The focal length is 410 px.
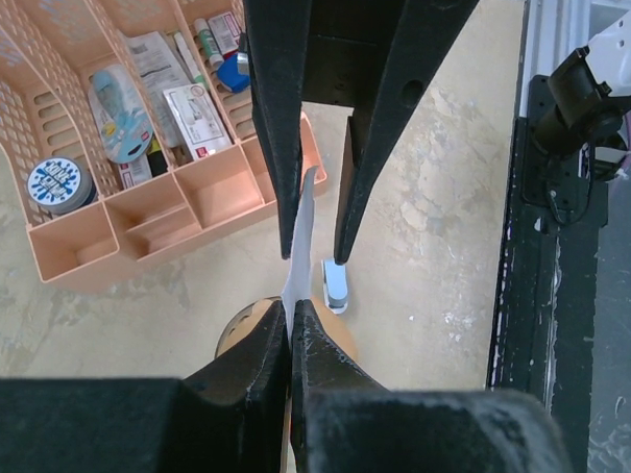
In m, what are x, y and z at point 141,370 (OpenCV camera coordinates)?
(-0.203, 0.156, 0.468)

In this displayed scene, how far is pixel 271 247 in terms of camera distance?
513 millimetres

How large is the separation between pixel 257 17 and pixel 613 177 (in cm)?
58.7

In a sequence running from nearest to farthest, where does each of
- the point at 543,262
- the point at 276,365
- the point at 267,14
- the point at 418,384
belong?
the point at 276,365 → the point at 267,14 → the point at 418,384 → the point at 543,262

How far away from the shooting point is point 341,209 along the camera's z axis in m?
0.181

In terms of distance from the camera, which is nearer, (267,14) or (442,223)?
(267,14)

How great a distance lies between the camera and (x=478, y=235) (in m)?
0.520

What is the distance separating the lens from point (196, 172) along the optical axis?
46.6 cm

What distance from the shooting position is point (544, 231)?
517mm

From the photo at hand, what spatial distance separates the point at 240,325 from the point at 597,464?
0.428m

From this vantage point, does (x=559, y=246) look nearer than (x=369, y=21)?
No

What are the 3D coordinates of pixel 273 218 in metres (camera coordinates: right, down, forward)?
(-0.054, -0.023, 0.524)

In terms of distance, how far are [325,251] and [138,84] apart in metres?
0.304

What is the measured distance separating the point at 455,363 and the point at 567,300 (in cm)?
16.0

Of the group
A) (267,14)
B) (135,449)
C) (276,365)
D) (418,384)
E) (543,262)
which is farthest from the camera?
(543,262)

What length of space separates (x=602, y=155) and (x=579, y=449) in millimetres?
367

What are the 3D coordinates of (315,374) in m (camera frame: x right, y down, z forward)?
(0.000, 0.027, 0.080)

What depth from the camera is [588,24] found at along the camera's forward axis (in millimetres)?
614

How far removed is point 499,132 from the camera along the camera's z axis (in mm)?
564

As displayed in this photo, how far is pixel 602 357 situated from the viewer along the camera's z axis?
0.470 m

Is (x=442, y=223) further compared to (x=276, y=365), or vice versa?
(x=442, y=223)

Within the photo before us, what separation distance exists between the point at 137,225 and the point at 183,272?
0.079 meters

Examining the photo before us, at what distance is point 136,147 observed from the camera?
20.12 inches
